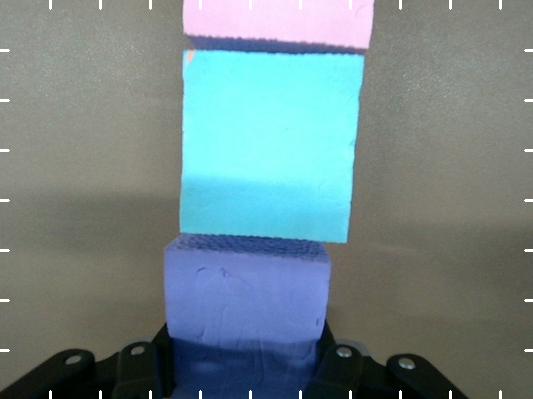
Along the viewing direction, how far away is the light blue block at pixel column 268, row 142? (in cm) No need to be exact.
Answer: 11 cm
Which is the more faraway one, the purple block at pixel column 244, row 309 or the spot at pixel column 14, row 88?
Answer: The spot at pixel column 14, row 88
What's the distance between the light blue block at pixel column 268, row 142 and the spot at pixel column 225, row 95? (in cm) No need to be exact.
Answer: 2 cm
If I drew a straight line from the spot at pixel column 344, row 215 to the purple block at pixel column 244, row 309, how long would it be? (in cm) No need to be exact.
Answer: 5 cm
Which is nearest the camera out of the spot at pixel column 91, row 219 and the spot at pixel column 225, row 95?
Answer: The spot at pixel column 225, row 95
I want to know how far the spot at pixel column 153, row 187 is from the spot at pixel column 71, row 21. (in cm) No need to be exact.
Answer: 9 cm
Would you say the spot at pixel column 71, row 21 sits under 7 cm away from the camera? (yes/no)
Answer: No
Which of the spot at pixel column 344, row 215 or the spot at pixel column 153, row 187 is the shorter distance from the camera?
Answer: The spot at pixel column 344, row 215
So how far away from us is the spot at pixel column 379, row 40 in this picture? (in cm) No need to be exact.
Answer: 16 cm
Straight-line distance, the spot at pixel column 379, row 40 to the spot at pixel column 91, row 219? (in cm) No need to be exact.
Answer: 17 cm
